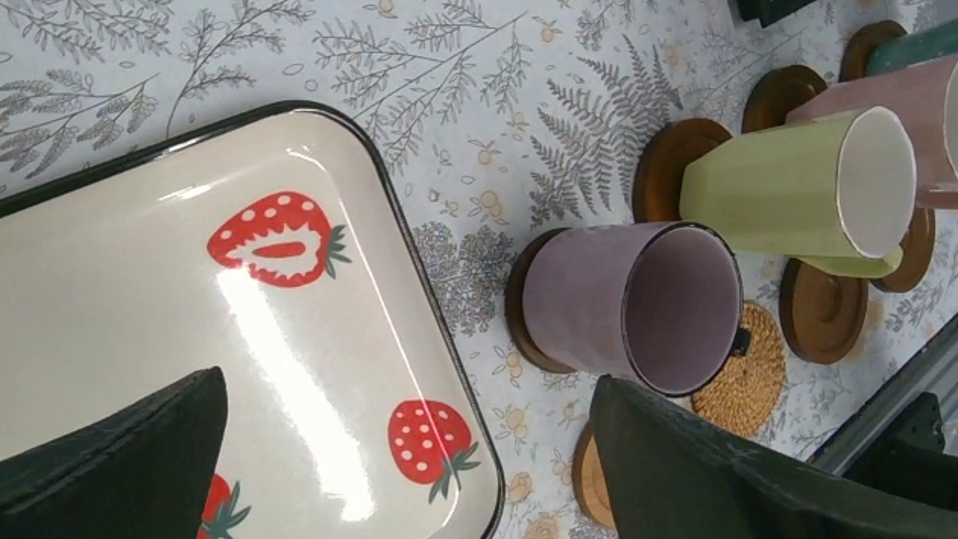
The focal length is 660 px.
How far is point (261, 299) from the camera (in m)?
0.32
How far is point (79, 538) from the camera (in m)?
0.08
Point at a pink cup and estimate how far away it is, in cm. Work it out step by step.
Location: (650, 301)
Edge pixels: (522, 315), (741, 306)
Apparent size = sqrt((741 - 522)^2 + (315 - 306)^2) = 219 px
True size: about 11.7 cm
Depth = focal length * true size / apparent size = 660 * 11.7 / 219 = 35.3 cm
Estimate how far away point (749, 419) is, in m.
0.51
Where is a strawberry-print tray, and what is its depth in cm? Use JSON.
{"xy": [216, 251], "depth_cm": 30.4}
